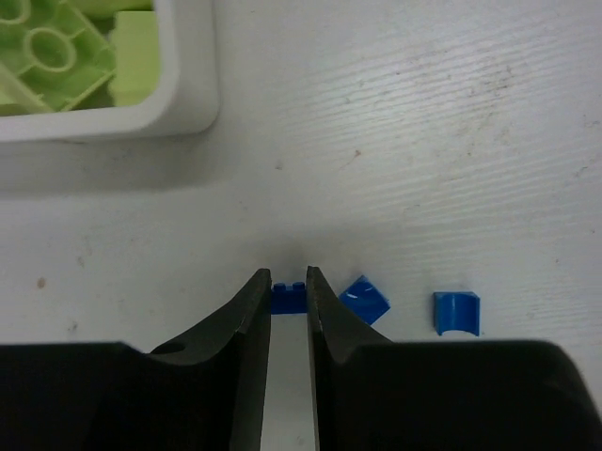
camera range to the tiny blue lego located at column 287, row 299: 0.15 m
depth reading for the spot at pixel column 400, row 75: 0.15 m
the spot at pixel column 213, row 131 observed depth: 0.16 m
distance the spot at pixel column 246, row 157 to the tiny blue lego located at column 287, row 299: 0.06 m
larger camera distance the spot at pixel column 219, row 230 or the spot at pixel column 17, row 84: The spot at pixel column 219, row 230
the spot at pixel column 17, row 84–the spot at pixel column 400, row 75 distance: 0.13 m
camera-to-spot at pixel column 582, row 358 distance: 0.15 m
